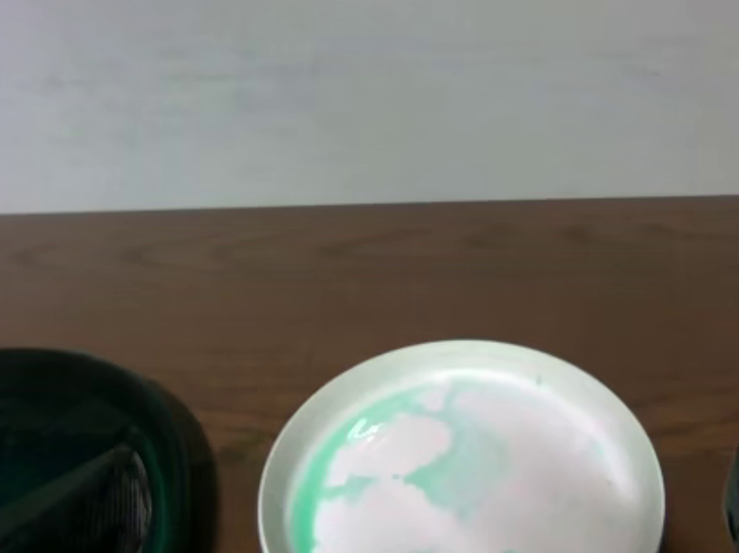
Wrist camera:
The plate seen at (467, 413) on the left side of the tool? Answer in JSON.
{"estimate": false}
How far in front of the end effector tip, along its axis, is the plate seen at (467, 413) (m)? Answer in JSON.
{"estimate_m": 0.20}
